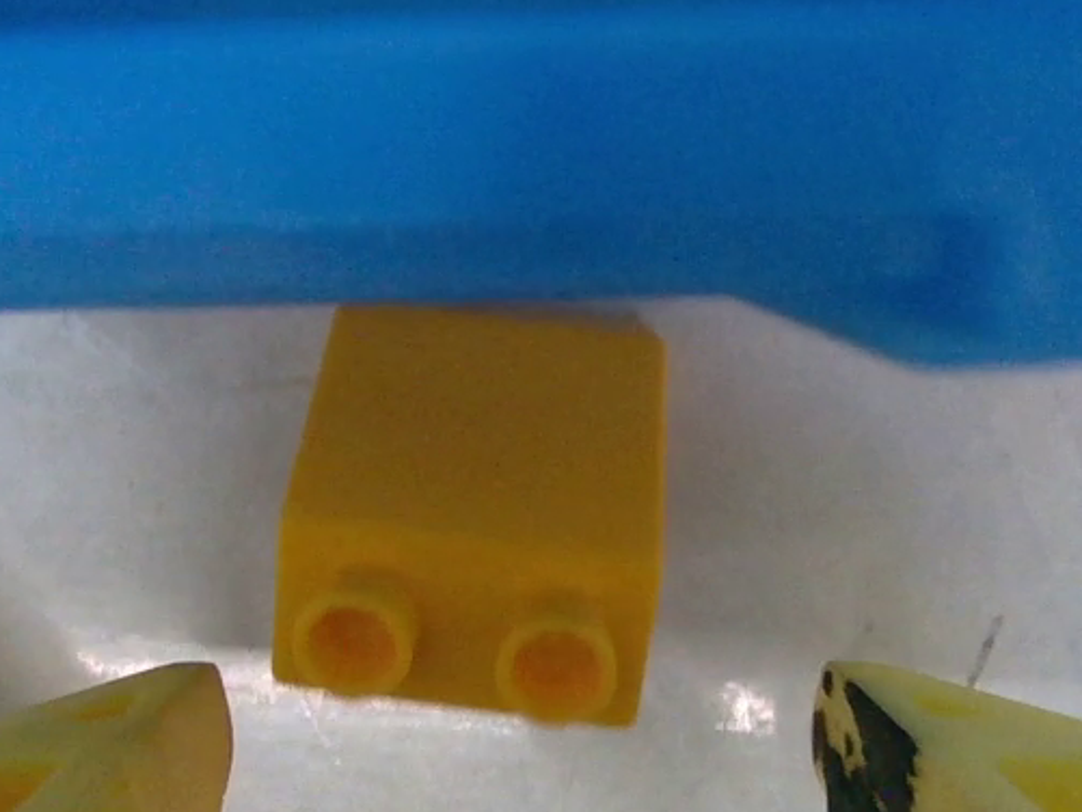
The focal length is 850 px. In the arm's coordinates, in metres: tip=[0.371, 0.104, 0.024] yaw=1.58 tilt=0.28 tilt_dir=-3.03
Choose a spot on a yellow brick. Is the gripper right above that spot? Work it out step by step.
Yellow brick: pixel (474, 491)
Spot straight below the gripper: (521, 661)
Offset right in the picture: about -0.003 m
Offset up in the picture: about 0.029 m
Picture right, in the arm's axes = (cos(yaw), sin(yaw)) = (cos(1.58), sin(1.58)) = (-0.009, 1.000)
Picture up, in the arm's axes = (-sin(yaw), cos(yaw)) = (-1.000, -0.009)
Move = offset right * picture right + offset up * picture up = -0.003 * (-0.009, 1.000) + 0.029 * (-1.000, -0.009) = (-0.029, -0.003) m
New position = tip + move = (0.371, 0.104) + (-0.029, -0.003) = (0.342, 0.101) m
Distance to move = sqrt((-0.029)^2 + (-0.003)^2) = 0.029 m
Lined up (within 0.02 m)? 0.029 >= 0.02, so no
